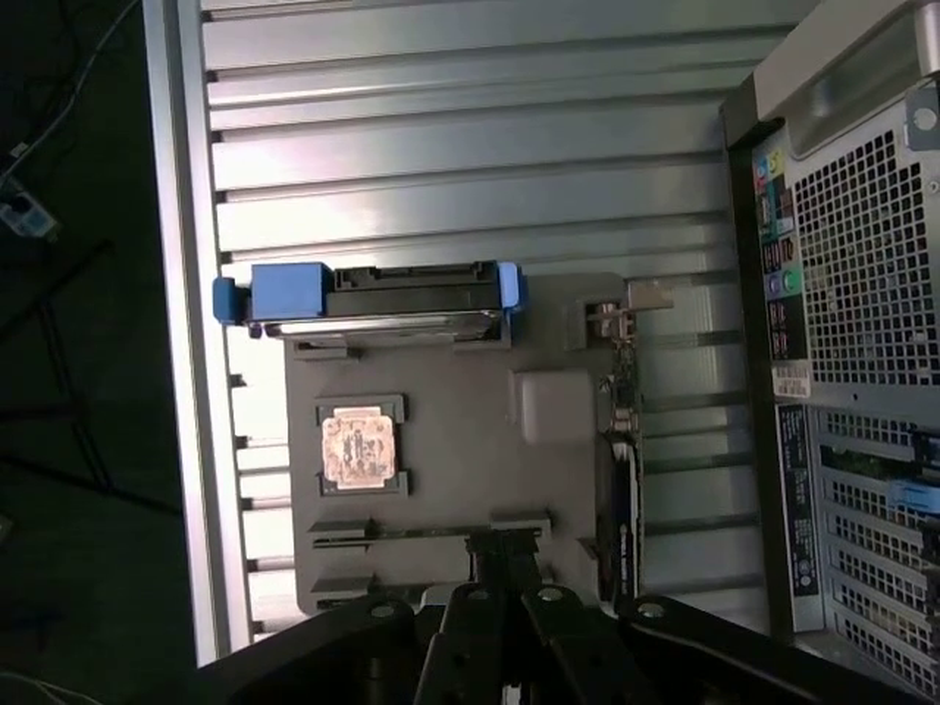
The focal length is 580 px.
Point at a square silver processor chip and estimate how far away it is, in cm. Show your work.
Pixel: (357, 432)
Edges: (358, 407), (358, 488)
Apparent size = 488 - 407 = 81 px
Real size: about 4.9 cm
Depth = focal length * real size / apparent size = 580 * 4.9 / 81 = 35.1 cm
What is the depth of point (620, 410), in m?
0.30
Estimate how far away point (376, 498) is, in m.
0.35
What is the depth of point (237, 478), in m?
0.37
